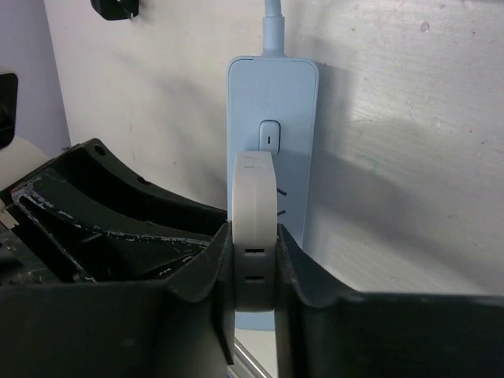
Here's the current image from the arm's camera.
What width must the gripper clear to close on the white plug?
Options: 59 mm | 32 mm | 17 mm | 110 mm
=> 17 mm
Could you tell me how long the white plug is in the real world?
Options: 47 mm | 32 mm | 70 mm
=> 70 mm
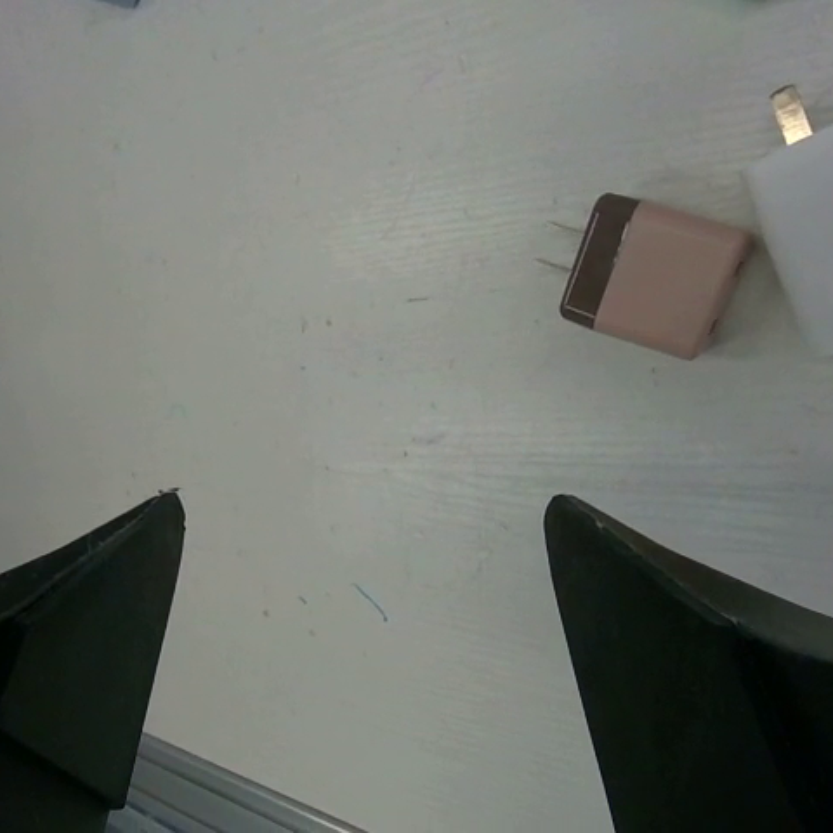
What width must the gripper clear to close on the pink plug?
Options: 22 mm | 46 mm | 99 mm | 10 mm
=> 46 mm
